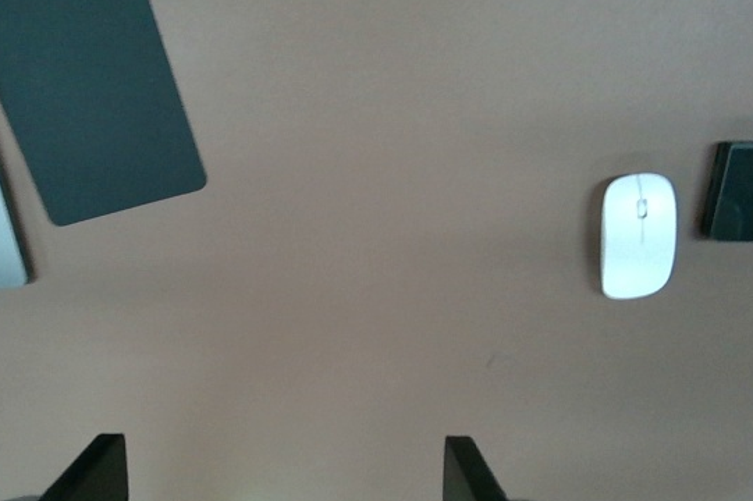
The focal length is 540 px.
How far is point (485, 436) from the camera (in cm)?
55.5
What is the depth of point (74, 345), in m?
0.558
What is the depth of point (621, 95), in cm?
44.1
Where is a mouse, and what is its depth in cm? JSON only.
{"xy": [638, 248], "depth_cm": 45.6}
